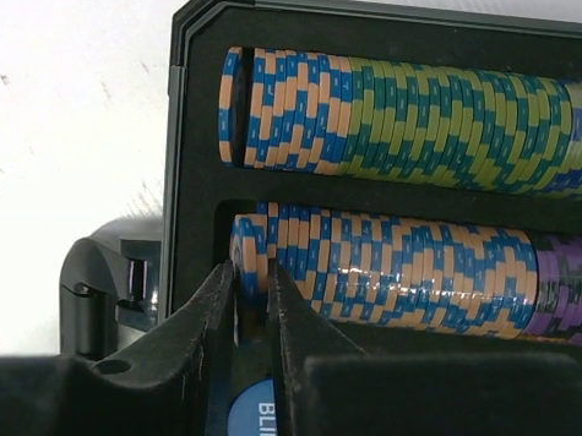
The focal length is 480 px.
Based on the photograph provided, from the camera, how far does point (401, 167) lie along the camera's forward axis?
0.153 meters

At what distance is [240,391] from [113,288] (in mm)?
66

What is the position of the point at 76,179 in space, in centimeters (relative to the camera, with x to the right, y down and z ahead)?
(-9.9, -1.8, 21.7)

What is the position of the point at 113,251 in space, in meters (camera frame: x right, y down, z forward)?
(-0.070, 0.013, 0.187)

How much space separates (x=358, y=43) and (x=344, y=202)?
5.3cm

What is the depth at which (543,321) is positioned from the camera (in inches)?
6.21

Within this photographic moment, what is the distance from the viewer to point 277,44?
157 millimetres

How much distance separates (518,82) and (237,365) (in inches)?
5.63

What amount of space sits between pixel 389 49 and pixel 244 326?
0.100 m

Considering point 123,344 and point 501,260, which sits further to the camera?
point 123,344

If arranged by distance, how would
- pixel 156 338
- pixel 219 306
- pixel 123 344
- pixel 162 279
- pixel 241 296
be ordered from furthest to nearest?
pixel 123 344
pixel 162 279
pixel 241 296
pixel 219 306
pixel 156 338

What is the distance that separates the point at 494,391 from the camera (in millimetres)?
33

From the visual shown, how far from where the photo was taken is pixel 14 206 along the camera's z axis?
0.219 m

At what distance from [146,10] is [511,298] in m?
0.181

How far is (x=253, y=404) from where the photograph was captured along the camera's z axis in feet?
0.650

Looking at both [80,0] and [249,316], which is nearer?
[249,316]

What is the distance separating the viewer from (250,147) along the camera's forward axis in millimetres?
151

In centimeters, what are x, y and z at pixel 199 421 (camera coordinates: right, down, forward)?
(-1.8, 3.9, 9.1)

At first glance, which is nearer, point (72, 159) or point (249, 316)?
point (249, 316)

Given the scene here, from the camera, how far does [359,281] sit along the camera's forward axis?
6.09 inches

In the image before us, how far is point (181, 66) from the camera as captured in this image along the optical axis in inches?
6.18

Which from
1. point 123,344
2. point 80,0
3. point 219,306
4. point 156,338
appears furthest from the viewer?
point 123,344

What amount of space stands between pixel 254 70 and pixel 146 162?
0.293ft
